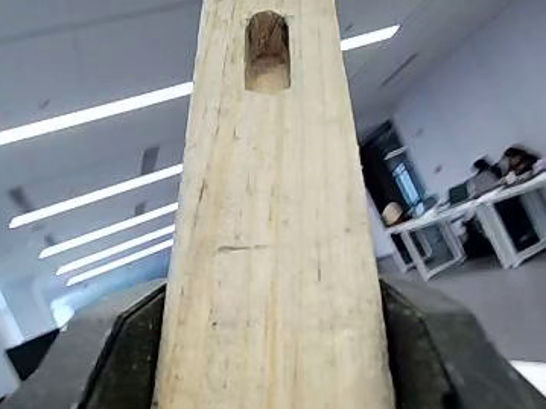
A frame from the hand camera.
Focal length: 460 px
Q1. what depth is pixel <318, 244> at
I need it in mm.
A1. 85 mm

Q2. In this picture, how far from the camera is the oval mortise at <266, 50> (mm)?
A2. 119 mm

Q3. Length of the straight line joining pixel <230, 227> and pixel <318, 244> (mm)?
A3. 17 mm

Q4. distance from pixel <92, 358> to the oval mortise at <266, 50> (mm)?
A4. 85 mm

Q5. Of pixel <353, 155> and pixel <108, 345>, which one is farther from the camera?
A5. pixel <353, 155>

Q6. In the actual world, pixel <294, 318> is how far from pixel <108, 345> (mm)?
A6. 30 mm

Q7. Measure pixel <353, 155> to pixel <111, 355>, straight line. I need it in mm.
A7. 60 mm

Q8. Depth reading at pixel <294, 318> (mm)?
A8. 76 mm

